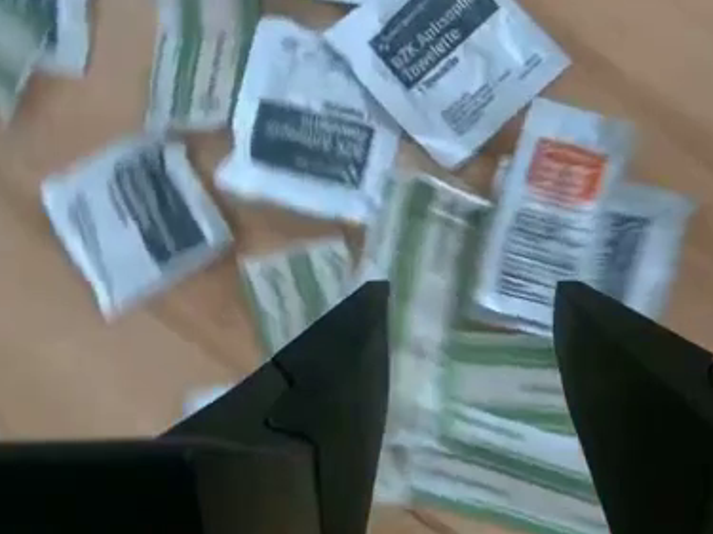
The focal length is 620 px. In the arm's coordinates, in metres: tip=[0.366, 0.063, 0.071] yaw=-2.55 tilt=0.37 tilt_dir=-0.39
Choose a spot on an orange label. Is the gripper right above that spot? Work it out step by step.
Orange label: pixel (565, 168)
Spot straight below the gripper: (512, 248)
Offset right in the picture ≈ 0.014 m
Offset up in the picture ≈ 0.023 m
Picture right, in the arm's axes = (cos(yaw), sin(yaw)) = (cos(-2.55), sin(-2.55)) = (-0.830, -0.558)
Picture up, in the arm's axes = (-sin(yaw), cos(yaw)) = (0.558, -0.830)
Move = offset right · picture right + offset up · picture up = 0.014 · (-0.830, -0.558) + 0.023 · (0.558, -0.830) = (0.001, -0.027) m
Target = tip + move = (0.366, 0.063) + (0.001, -0.027) = (0.367, 0.036) m
Distance to move = √(0.001² + (-0.027)²) = 0.027 m
Lined up (within 0.02 m)? 0.027 ≥ 0.02, so no
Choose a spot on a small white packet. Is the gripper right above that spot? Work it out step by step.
Small white packet: pixel (451, 54)
Spot straight below the gripper: (512, 248)
Offset right in the picture ≈ -0.019 m
Offset up in the picture ≈ 0.057 m
Picture right, in the arm's axes = (cos(yaw), sin(yaw)) = (cos(-2.55), sin(-2.55)) = (-0.830, -0.558)
Picture up, in the arm's axes = (-sin(yaw), cos(yaw)) = (0.558, -0.830)
Move = offset right · picture right + offset up · picture up = -0.019 · (-0.830, -0.558) + 0.057 · (0.558, -0.830) = (0.048, -0.037) m
Target = tip + move = (0.366, 0.063) + (0.048, -0.037) = (0.414, 0.026) m
Distance to move = √(0.048² + (-0.037)²) = 0.061 m
Lined up (within 0.02 m)? 0.061 ≥ 0.02, so no
